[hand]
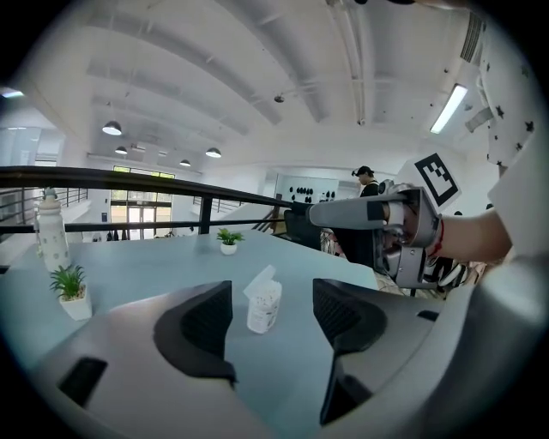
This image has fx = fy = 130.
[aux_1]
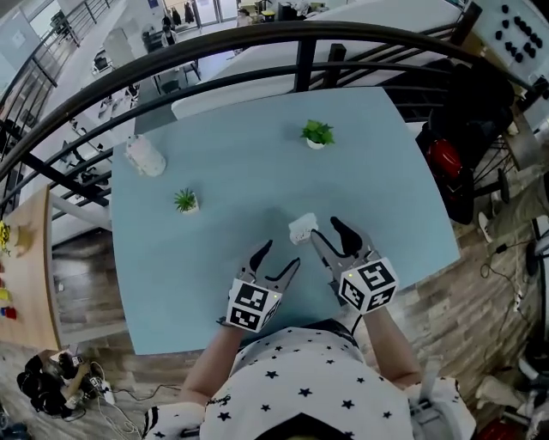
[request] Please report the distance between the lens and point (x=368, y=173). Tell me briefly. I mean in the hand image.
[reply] Point (x=368, y=173) lies at roughly 1.29 m from the camera.
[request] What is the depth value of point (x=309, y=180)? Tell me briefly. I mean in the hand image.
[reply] Point (x=309, y=180) has a depth from the camera of 4.96 m.
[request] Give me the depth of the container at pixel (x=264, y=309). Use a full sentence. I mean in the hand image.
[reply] The distance between the lens and the container at pixel (x=264, y=309) is 0.17 m.
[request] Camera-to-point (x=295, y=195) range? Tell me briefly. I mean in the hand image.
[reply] The image puts point (x=295, y=195) at a depth of 5.27 m.
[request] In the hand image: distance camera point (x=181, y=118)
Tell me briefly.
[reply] The camera sees point (x=181, y=118) at a depth of 3.01 m.
